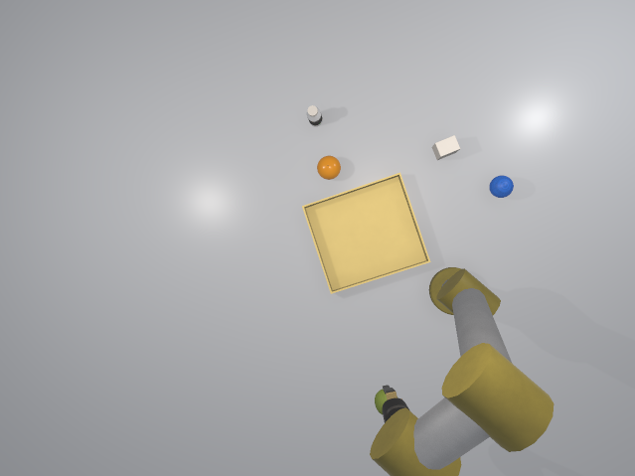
- dist the point at (342, 329) to the tray at (366, 234): 0.3 m.
- the tray at (366, 234) camera distance: 1.3 m.
- measured distance the ball at (501, 186) to the box at (445, 147): 0.2 m.
- depth at the ball at (501, 186): 1.2 m.
- distance from the point at (385, 270) to the point at (546, 313): 0.5 m.
